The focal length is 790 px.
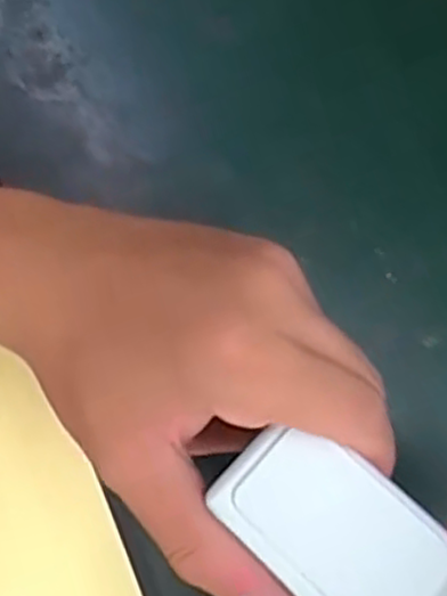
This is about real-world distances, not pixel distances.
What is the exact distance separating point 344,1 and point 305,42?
25mm

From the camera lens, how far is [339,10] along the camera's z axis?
0.33m

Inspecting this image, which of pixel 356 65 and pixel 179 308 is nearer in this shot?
pixel 179 308

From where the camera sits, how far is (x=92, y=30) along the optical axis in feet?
1.06

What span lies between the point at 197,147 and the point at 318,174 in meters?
0.05

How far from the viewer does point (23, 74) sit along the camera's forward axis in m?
0.32

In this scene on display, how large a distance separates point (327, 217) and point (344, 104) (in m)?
0.05

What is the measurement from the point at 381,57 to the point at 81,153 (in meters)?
0.13

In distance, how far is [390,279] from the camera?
32.0cm

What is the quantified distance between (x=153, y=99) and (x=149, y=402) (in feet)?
0.50

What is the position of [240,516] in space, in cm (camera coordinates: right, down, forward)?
(0.4, 5.7, 21.9)

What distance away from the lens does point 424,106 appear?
327 millimetres

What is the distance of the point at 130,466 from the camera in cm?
22.6

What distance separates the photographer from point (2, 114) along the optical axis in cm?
32.1

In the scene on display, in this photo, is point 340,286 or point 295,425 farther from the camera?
point 340,286

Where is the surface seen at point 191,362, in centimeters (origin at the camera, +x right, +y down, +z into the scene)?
(-0.9, 1.6, 20.9)

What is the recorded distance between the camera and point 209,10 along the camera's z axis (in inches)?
12.81

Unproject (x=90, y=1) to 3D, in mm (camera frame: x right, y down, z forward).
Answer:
(-57, -127, 324)

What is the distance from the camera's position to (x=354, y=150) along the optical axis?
323 mm

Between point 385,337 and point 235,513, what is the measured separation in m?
0.12
